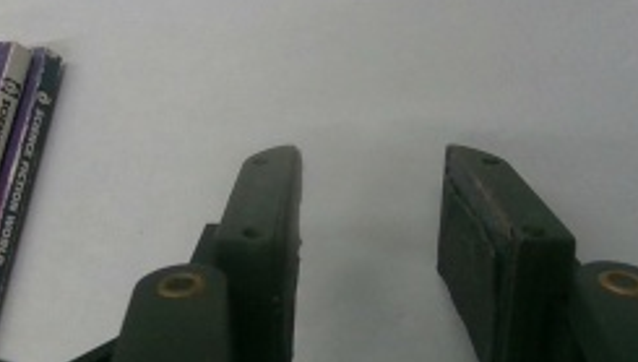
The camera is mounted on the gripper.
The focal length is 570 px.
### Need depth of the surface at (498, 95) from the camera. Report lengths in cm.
11.9 cm

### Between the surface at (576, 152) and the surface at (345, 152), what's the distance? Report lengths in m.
0.048 m

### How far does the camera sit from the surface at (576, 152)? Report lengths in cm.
10.9 cm

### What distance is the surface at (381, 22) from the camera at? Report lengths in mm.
136 mm

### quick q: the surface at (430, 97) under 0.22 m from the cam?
yes

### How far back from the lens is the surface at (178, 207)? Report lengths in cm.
14.4 cm

